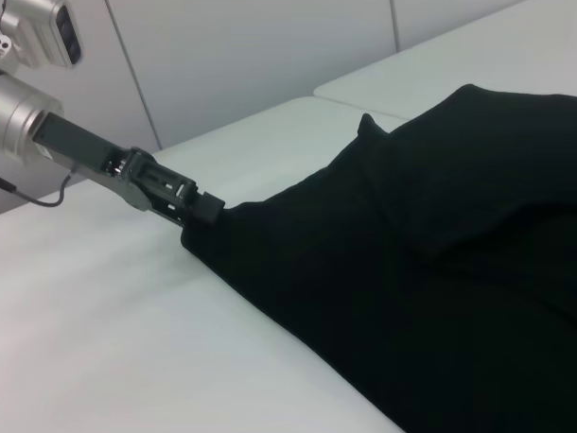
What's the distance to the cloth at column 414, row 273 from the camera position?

Roughly 37.6cm.

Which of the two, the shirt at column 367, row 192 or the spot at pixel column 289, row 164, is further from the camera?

The spot at pixel column 289, row 164.

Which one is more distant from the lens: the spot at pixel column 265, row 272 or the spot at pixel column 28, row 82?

The spot at pixel column 28, row 82.

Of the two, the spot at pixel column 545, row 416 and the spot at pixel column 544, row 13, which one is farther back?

The spot at pixel column 544, row 13.

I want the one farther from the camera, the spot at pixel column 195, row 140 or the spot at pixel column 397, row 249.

The spot at pixel column 195, row 140.

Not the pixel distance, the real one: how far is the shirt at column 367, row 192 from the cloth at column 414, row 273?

Roughly 12.6cm.

